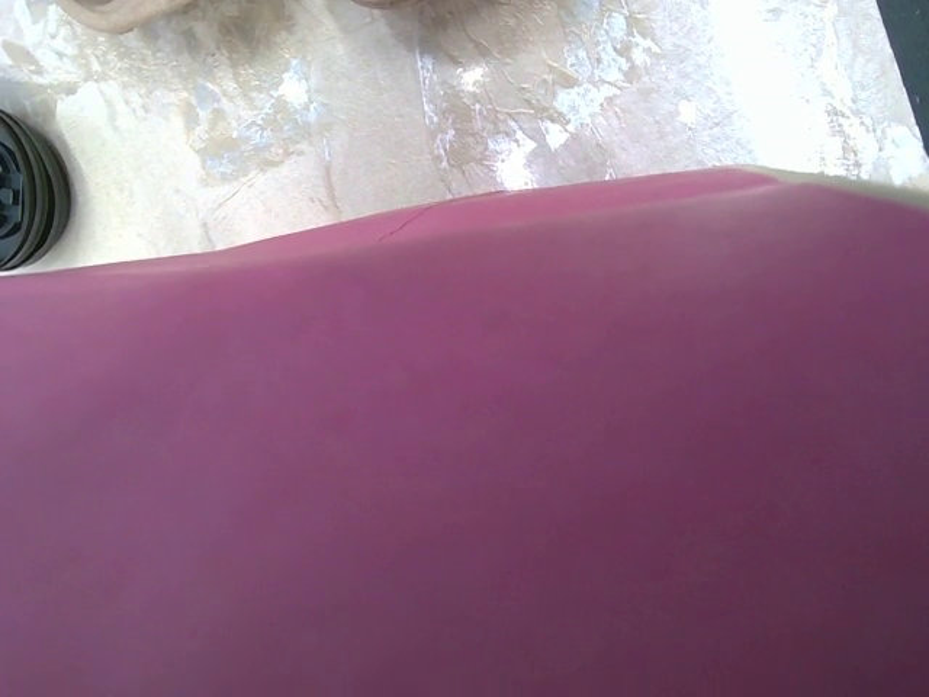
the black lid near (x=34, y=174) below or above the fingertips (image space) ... above
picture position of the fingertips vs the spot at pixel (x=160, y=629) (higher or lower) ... higher
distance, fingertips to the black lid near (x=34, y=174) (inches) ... 11.8
